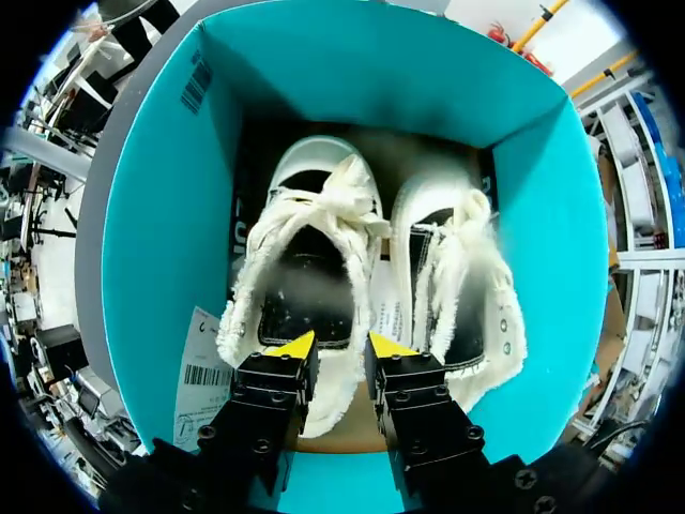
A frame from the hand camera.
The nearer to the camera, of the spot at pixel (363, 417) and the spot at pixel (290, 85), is the spot at pixel (290, 85).
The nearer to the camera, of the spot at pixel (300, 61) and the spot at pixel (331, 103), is the spot at pixel (300, 61).
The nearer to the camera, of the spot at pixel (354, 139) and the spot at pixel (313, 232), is the spot at pixel (313, 232).
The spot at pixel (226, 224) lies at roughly 6.3 in from the camera.
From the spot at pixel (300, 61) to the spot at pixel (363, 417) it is 13.3 in.
